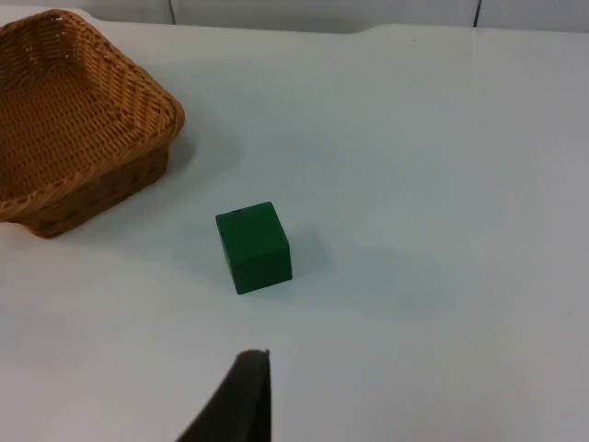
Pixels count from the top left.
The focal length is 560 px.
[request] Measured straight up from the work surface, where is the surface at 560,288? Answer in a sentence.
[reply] Its height is 0 mm.
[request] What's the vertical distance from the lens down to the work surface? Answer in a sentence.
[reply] It's 387 mm up.
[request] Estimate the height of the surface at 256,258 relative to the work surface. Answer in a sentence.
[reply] It's 44 mm up.
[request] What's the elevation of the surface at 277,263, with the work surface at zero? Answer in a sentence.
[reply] It's 30 mm up.
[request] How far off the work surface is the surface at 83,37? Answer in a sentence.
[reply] Its height is 57 mm.
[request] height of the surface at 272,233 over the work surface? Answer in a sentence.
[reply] It's 50 mm up.
